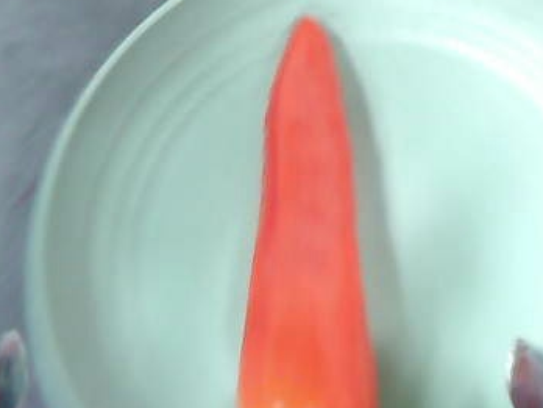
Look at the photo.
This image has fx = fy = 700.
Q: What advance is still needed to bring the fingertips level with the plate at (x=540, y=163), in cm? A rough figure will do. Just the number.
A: 9
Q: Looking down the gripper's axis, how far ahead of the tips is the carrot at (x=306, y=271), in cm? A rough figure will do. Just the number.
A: 6
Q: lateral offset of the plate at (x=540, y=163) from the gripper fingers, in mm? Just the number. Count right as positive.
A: +81
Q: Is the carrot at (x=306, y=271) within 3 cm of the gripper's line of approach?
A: Yep
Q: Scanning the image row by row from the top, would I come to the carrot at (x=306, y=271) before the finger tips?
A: Yep
